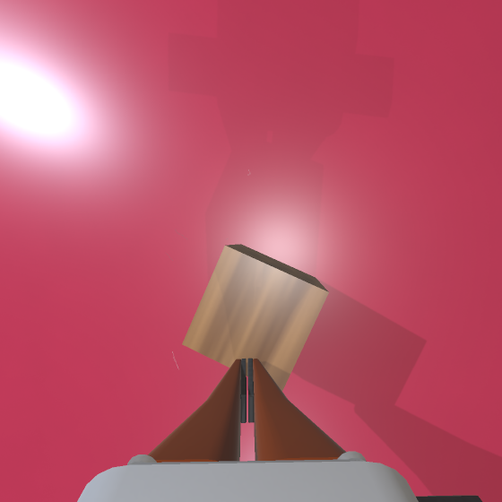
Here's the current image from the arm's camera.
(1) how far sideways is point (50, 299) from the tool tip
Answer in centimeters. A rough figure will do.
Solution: left: 11 centimeters
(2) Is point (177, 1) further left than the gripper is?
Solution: yes
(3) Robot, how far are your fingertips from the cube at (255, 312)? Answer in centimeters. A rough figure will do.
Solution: 2 centimeters
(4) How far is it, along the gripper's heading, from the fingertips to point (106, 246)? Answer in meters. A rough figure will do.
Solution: 0.06 meters
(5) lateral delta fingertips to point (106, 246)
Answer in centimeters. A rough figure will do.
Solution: left: 8 centimeters
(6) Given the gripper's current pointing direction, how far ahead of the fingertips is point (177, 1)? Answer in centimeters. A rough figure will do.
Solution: 7 centimeters
